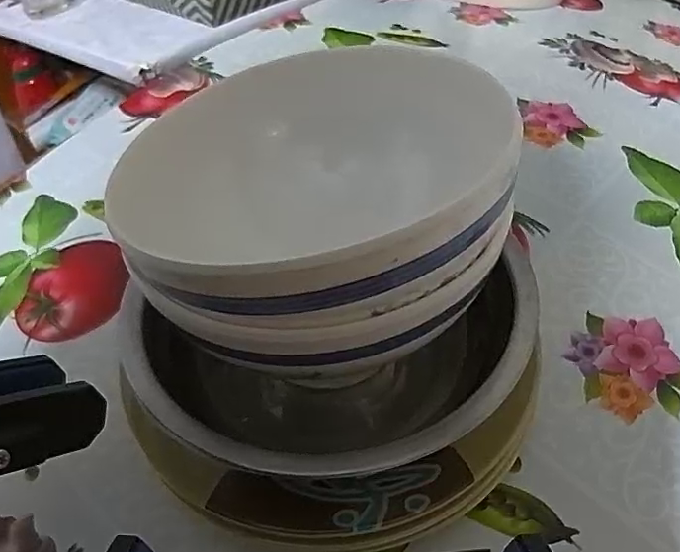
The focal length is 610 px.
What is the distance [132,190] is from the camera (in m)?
0.156

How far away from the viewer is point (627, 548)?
17.7 centimetres

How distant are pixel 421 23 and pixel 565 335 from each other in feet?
1.036

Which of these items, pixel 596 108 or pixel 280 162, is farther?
pixel 596 108

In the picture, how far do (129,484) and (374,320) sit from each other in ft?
0.429

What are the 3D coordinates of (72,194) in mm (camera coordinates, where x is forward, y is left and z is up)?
(337, 158, 54)

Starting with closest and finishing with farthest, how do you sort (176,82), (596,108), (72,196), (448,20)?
1. (72,196)
2. (596,108)
3. (176,82)
4. (448,20)

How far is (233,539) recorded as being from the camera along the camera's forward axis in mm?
190

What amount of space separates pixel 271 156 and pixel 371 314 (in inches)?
2.80

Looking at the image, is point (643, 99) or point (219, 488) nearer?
point (219, 488)

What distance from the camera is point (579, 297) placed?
0.255 meters

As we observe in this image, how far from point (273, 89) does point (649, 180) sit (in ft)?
0.755

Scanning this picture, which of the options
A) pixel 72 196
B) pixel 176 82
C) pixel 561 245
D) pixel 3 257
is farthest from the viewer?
pixel 176 82

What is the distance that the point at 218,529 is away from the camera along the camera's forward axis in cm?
19.3

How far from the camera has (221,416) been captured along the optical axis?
0.180 metres

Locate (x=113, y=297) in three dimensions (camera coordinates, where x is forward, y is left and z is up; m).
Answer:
(0.274, 0.107, -0.008)

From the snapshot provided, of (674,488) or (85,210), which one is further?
(85,210)

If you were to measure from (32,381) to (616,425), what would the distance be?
0.664 ft

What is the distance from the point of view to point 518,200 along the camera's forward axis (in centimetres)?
30.1

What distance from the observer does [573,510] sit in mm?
189

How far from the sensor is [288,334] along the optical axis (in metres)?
0.134

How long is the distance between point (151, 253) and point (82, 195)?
0.237 metres

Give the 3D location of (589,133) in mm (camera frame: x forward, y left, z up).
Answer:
(343, -150, 91)
